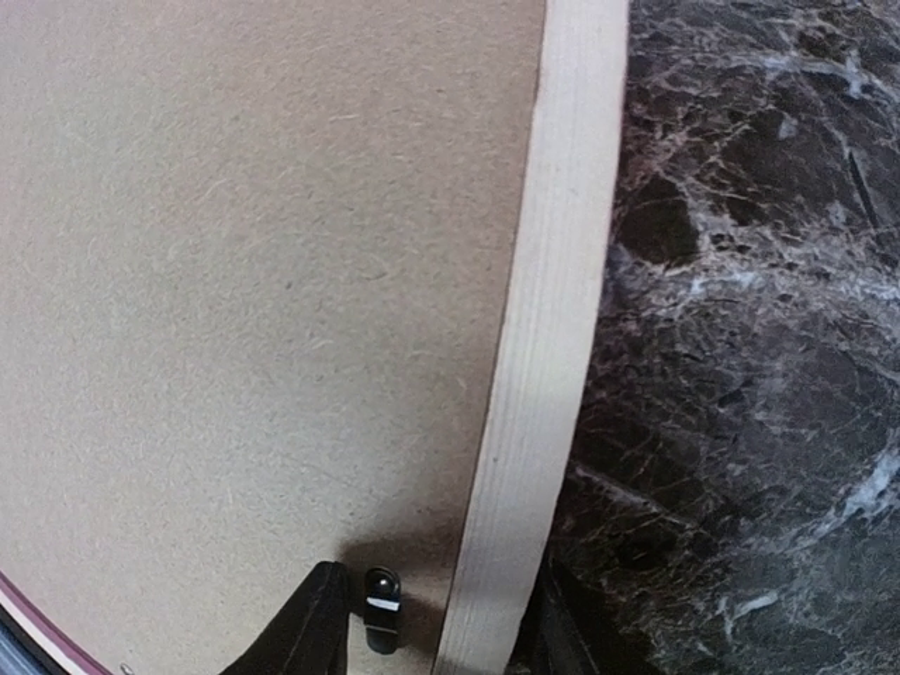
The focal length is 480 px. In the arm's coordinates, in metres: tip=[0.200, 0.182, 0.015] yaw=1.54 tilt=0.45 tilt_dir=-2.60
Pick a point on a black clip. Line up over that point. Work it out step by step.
Black clip: pixel (380, 608)
Where the gripper would land: (439, 582)
Gap right in the picture ≈ -0.013 m
Gap up in the picture ≈ -0.007 m
Picture right, in the arm's axes = (cos(yaw), sin(yaw)) = (cos(1.54), sin(1.54)) = (0.031, 1.000)
Picture up, in the arm's axes = (-sin(yaw), cos(yaw)) = (-1.000, 0.031)
Move = gap right · picture right + gap up · picture up = -0.013 · (0.031, 1.000) + (-0.007) · (-1.000, 0.031) = (0.007, -0.013) m
Target = tip + move = (0.200, 0.182) + (0.007, -0.013) = (0.207, 0.169) m
Length of the move = √(0.007² + (-0.013)²) = 0.015 m
Lined up already (within 0.02 m)? 0.015 < 0.02, so yes
